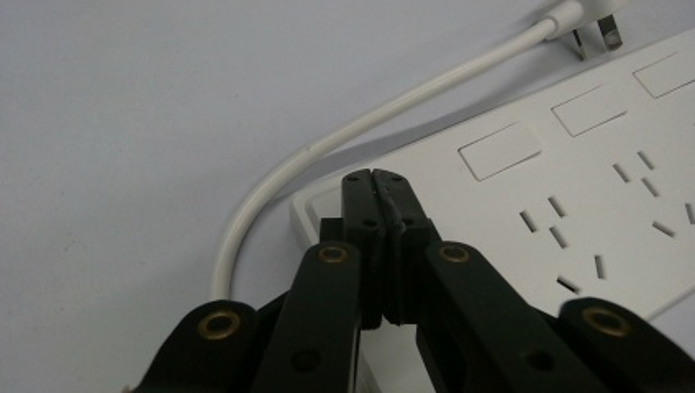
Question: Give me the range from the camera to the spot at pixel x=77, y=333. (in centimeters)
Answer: About 12.0 centimeters from the camera.

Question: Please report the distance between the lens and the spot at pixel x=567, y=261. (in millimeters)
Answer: 117 millimeters, roughly.

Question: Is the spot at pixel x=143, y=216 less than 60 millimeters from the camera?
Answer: no

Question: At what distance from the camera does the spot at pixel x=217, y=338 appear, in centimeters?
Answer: I'd estimate 5.7 centimeters.

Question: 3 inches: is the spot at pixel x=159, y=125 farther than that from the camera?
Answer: yes

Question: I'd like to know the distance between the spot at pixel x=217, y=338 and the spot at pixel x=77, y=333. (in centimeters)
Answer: Around 9.9 centimeters.

